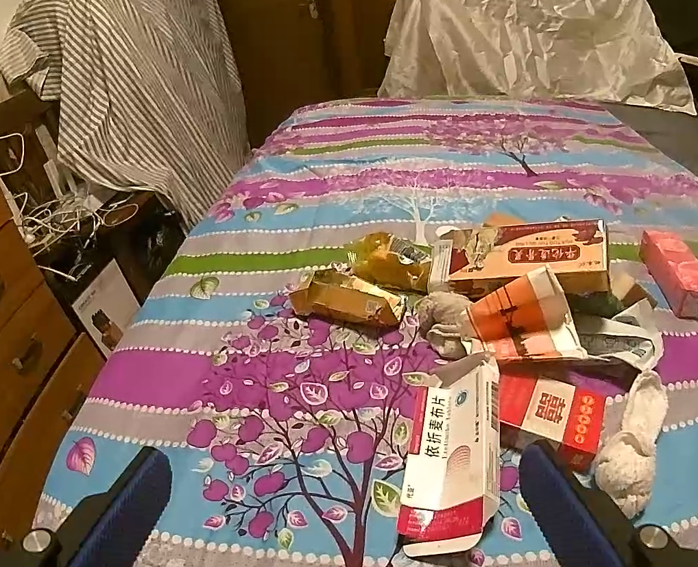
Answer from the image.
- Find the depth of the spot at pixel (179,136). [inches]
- 57.1 in.
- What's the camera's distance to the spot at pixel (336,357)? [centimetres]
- 37.1 cm.
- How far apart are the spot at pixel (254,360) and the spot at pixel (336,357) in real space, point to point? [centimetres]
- 7.8 cm.
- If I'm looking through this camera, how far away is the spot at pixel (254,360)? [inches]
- 15.0 in.
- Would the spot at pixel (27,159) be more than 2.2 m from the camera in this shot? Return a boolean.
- False
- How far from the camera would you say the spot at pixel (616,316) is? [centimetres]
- 31.3 cm.
